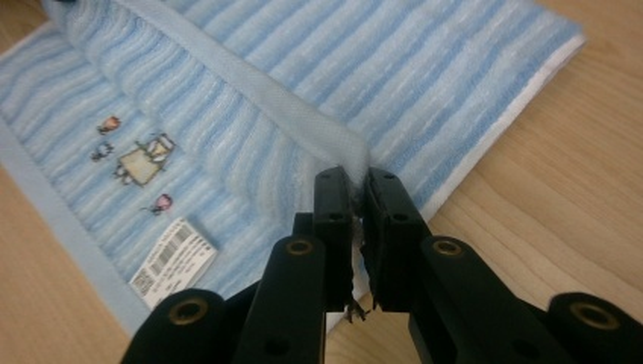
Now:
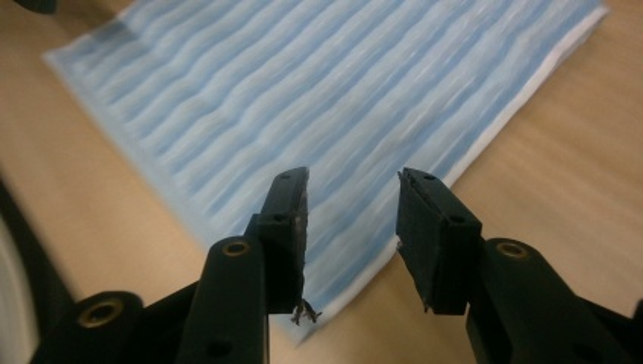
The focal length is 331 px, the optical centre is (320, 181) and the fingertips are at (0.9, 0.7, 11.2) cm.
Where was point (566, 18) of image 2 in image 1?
[555, 34]
